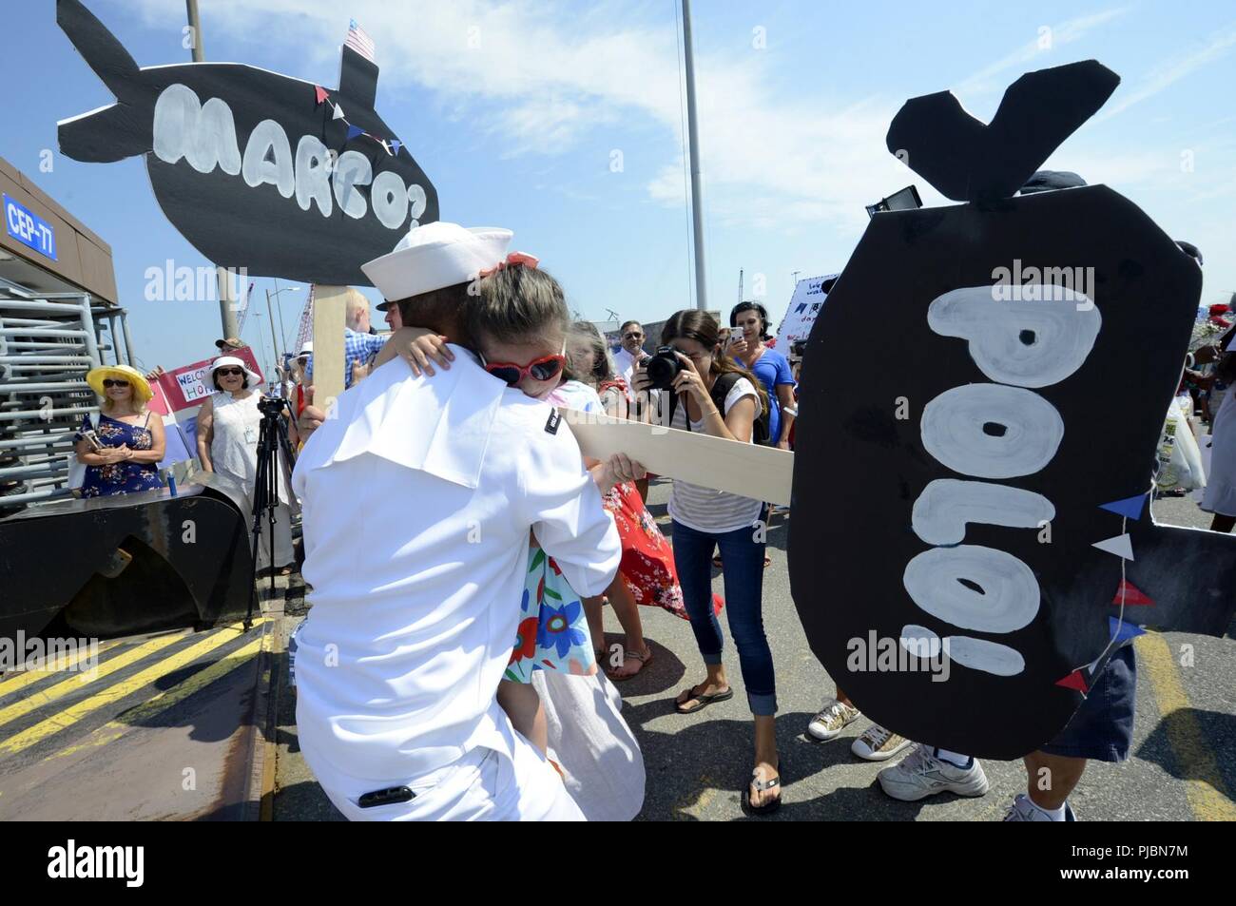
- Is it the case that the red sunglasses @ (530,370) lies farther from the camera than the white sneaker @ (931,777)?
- no
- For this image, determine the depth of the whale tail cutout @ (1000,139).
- about 113.4 centimetres
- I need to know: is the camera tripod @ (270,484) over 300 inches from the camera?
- no
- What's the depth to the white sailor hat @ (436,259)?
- about 128.9 centimetres
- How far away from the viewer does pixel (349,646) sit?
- about 117.2 centimetres
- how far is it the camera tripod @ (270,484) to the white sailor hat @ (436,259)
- about 294.6 centimetres
